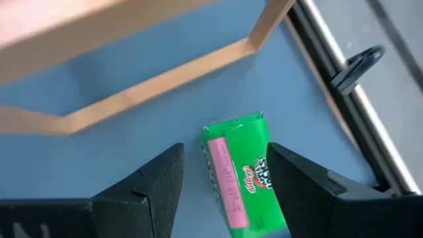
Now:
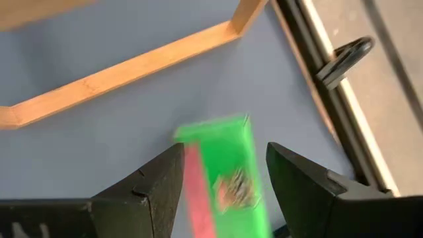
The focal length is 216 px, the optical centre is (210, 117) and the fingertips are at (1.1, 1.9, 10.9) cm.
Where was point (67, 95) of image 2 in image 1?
[108, 106]
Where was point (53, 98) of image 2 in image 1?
[97, 109]
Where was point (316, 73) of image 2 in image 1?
[330, 80]
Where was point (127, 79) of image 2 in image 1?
[159, 91]
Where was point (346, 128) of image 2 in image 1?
[363, 132]
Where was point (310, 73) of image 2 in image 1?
[324, 81]
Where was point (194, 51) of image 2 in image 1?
[218, 65]
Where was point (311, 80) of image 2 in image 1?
[326, 87]
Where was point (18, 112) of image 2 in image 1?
[68, 121]
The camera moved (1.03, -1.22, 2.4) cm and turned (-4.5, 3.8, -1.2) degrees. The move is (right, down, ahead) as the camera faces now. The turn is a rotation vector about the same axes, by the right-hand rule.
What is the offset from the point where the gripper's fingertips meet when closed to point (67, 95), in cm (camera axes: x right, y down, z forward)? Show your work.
Match in image 1: (108, 106)
Lens distortion: small, but the point shifts too little to triangulate reliably
Depth ≈ 21.0 cm
Right of the camera ≈ -14.1 cm
Down from the camera ≈ -2.1 cm
Offset = (right, down, depth) − fingertips = (-14.1, -2.1, 21.0) − (1.1, 1.9, 10.9) = (-15.2, -4.0, 10.1) cm
Between the fingers? no
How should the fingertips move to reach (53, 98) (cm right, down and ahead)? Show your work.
Match in image 1: (97, 109)
Lens distortion: small
Without the rotation = (97, 109) rotated by (4.5, -3.8, 1.2) degrees = (78, 89)
Parallax in x = 78 − 53 = 25 px
Pixels from centre = 78 − 210 = -132 px
Depth = (focal length × move right − pixels from centre × move ahead) / parallax = (216 × 1.03 − (-132) × 2.4) / 25 = (222.48 − (-316.8)) / 25 = 539.28 / 25 = 21.6 cm
Right of the camera ≈ -15.9 cm
Down from the camera ≈ -1.9 cm
Offset = (right, down, depth) − fingertips = (-15.9, -1.9, 21.6) − (1.1, 1.9, 10.9) = (-17.0, -3.8, 10.7) cm
Between the fingers? no
